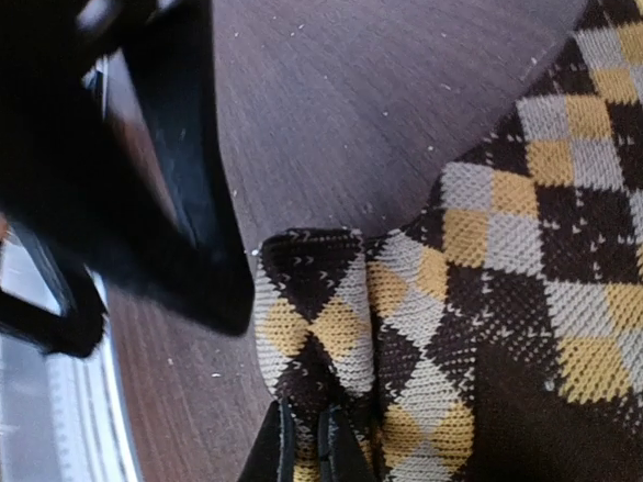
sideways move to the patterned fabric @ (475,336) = right by 0.038 meters
